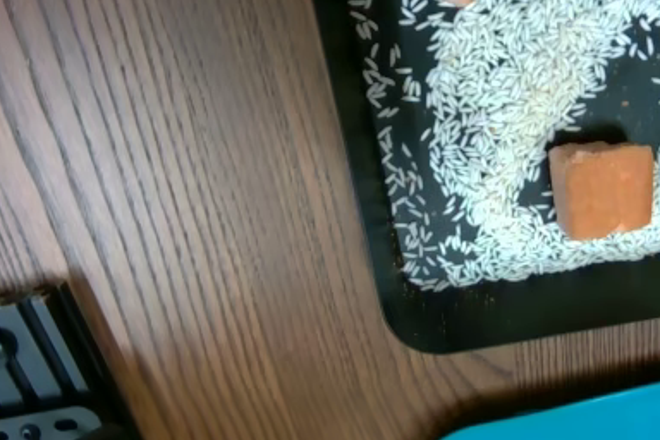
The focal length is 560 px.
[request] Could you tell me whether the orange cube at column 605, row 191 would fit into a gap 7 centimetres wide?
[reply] yes
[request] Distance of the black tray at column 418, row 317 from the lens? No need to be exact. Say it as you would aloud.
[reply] twenty-seven centimetres
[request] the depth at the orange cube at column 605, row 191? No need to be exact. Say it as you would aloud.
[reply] twenty-two centimetres
